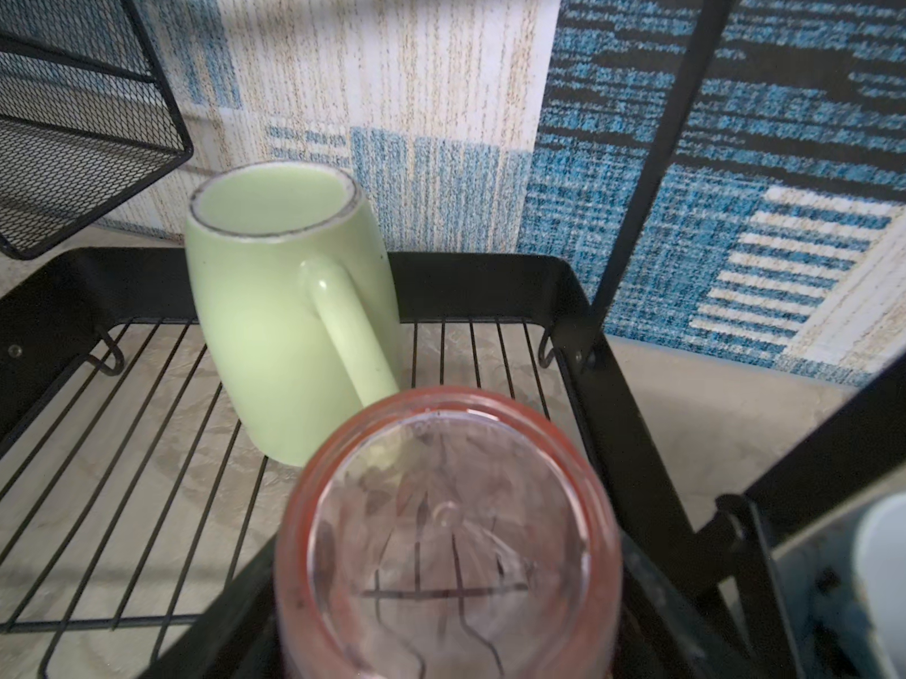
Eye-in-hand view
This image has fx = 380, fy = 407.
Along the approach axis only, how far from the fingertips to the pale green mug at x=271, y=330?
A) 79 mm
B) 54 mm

B

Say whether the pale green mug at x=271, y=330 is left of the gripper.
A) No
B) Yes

B

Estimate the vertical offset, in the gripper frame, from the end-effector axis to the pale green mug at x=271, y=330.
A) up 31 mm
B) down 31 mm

A

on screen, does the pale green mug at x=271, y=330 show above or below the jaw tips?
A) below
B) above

B

